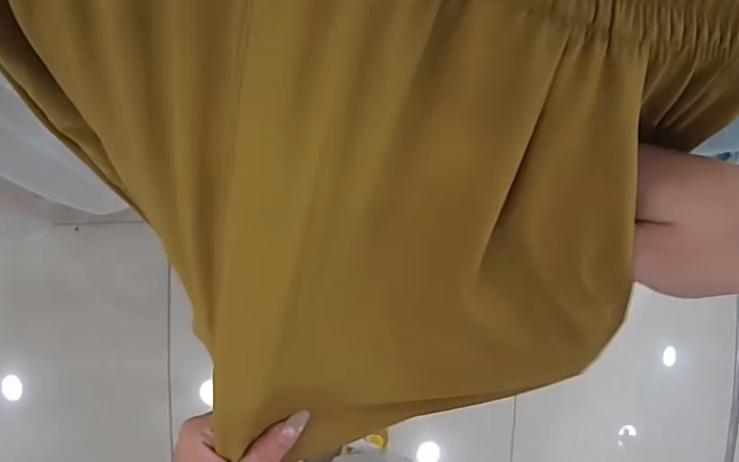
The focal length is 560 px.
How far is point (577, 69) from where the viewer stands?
0.151 m

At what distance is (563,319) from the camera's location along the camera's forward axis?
22.0 centimetres

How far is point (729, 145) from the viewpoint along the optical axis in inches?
19.36

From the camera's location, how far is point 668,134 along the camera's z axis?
0.205 m
